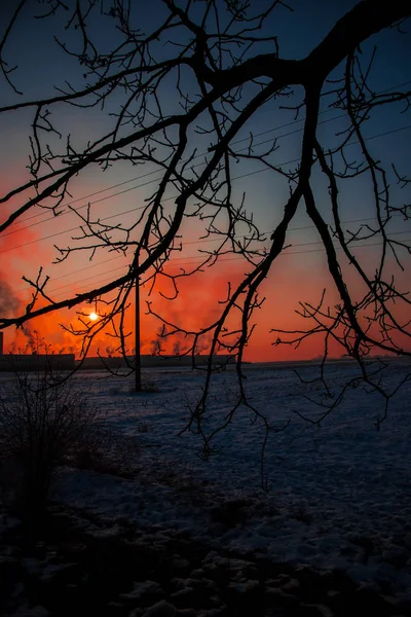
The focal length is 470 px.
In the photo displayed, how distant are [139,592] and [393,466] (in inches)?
242

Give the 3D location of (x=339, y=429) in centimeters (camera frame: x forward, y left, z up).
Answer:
(1252, -354, -318)

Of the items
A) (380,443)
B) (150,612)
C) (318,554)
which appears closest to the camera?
(150,612)

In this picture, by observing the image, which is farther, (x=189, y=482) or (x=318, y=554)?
(x=189, y=482)

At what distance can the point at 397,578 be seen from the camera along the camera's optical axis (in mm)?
4812

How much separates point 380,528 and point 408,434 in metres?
6.09

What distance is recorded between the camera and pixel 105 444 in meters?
11.3

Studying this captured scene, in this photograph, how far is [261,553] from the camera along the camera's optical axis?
5461 millimetres

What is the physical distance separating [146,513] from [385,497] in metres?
3.68

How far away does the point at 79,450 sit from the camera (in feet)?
31.6

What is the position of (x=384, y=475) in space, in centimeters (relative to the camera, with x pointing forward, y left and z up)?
(847, -320, -298)

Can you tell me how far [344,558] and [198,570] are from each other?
1.62 meters

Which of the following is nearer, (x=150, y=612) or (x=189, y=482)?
(x=150, y=612)

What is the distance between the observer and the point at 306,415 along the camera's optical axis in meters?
14.9

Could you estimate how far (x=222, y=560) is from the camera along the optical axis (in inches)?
207

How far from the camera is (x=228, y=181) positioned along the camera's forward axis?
3816 mm

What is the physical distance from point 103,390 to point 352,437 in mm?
17936

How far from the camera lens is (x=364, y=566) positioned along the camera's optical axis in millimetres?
5066

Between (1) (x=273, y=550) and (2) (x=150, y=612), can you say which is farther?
(1) (x=273, y=550)

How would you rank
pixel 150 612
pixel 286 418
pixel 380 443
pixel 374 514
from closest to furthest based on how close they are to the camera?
pixel 150 612, pixel 374 514, pixel 380 443, pixel 286 418

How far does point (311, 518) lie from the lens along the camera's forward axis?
6477 mm

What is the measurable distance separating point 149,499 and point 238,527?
5.62 feet

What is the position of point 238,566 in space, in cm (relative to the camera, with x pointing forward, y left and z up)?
(512, -36, -278)
